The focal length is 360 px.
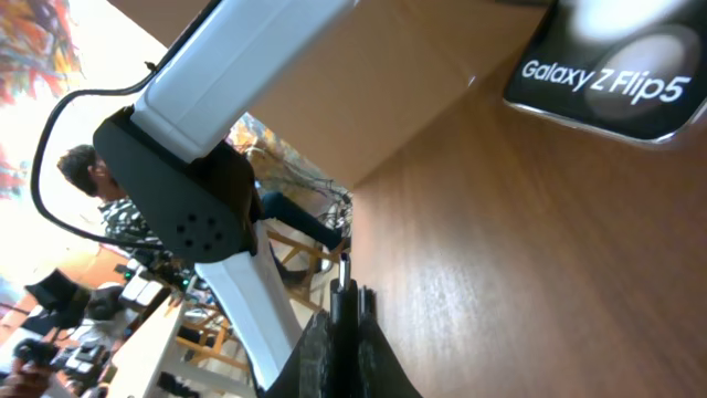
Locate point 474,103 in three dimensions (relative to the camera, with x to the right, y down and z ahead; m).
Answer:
(0.247, -0.189, 0.713)

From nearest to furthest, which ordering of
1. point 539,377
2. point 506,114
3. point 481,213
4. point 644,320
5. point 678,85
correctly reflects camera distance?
1. point 678,85
2. point 644,320
3. point 539,377
4. point 481,213
5. point 506,114

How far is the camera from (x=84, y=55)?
197.5cm

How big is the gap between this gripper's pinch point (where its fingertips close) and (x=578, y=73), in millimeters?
110

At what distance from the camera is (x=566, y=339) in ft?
1.178

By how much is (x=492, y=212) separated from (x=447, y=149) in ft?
0.676

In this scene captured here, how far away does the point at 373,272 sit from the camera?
661 millimetres

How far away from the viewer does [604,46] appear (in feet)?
0.368

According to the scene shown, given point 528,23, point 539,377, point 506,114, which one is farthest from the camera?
point 528,23

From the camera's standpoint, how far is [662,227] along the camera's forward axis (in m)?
0.350

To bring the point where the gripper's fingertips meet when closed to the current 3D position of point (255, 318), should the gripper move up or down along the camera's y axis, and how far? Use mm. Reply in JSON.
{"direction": "down", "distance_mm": 78}

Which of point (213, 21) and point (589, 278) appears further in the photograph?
point (589, 278)

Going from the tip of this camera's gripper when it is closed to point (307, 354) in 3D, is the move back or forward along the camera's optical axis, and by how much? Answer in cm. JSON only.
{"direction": "back", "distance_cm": 2.6}

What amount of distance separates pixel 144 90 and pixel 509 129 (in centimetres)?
54.3

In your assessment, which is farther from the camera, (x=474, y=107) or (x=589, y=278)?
(x=474, y=107)

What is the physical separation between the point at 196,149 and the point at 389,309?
0.427 meters

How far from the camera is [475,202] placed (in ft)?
1.844

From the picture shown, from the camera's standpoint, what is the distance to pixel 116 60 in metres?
2.000

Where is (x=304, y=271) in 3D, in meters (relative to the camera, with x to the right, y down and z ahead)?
(-0.257, 0.410, 2.008)

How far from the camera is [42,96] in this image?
2.063 metres

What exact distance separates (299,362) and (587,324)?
38.8 centimetres

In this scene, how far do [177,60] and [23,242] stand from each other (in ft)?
10.635

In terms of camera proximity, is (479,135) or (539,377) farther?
(479,135)

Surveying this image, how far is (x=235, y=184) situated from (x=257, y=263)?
0.077m

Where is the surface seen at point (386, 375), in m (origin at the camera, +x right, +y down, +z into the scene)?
(0.006, 0.030, 0.061)

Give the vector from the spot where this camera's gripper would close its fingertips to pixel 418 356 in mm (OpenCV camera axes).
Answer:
(92, 179, 389)

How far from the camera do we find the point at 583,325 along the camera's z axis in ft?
1.162
